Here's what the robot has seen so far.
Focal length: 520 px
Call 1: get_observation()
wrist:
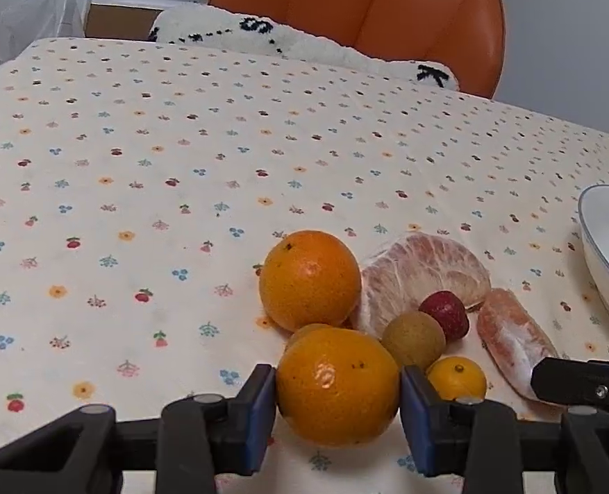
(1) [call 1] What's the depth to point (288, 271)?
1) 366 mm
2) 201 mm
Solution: 2
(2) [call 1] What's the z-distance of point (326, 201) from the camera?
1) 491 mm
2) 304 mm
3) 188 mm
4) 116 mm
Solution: 2
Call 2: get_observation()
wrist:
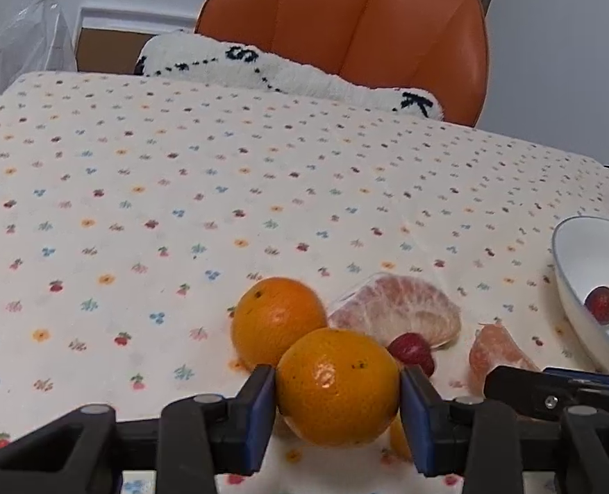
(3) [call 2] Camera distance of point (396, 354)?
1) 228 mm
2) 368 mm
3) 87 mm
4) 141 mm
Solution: 1
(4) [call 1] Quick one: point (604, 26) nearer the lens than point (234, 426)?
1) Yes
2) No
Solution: 2
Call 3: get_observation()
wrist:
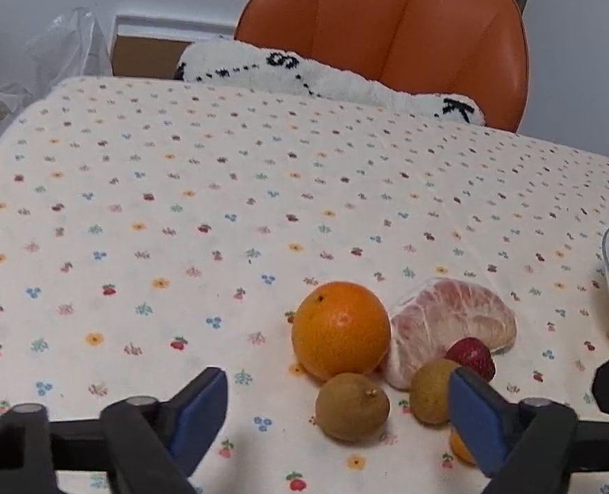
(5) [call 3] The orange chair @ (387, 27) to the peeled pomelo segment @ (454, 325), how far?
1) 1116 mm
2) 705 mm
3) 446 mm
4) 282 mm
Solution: 2
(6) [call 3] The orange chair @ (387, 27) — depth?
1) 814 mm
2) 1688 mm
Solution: 1
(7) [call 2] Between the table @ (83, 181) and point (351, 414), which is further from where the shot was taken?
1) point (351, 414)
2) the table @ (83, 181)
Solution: 2
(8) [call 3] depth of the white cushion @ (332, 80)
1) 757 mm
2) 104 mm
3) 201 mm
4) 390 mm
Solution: 1
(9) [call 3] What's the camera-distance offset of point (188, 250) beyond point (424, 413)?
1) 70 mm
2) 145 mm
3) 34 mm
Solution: 1
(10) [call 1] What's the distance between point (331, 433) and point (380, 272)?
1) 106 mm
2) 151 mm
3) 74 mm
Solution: 1
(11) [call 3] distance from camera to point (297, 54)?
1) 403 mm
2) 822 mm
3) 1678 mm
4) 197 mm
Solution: 2
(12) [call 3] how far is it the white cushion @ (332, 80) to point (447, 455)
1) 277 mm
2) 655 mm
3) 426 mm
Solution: 2
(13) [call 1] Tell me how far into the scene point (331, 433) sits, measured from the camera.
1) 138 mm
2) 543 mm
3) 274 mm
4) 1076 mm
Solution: 1
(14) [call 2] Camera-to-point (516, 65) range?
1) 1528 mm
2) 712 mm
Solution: 1
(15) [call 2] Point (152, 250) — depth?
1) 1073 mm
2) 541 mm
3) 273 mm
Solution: 3
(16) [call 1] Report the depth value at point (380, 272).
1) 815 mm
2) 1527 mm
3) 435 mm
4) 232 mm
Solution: 4
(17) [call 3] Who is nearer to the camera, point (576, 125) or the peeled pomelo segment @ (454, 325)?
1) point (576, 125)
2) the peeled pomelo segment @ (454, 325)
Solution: 2
